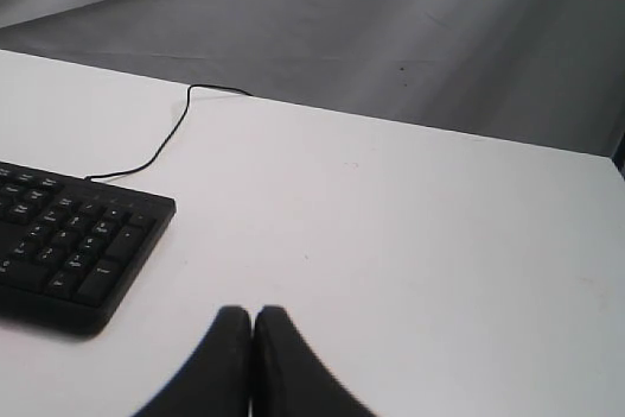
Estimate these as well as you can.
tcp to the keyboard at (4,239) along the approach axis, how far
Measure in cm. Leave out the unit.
25.8
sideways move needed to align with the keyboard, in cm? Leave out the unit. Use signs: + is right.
-15.7
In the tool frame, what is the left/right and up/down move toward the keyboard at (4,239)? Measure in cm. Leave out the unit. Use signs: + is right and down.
-15.7, 7.7
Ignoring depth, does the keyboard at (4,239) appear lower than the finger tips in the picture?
no
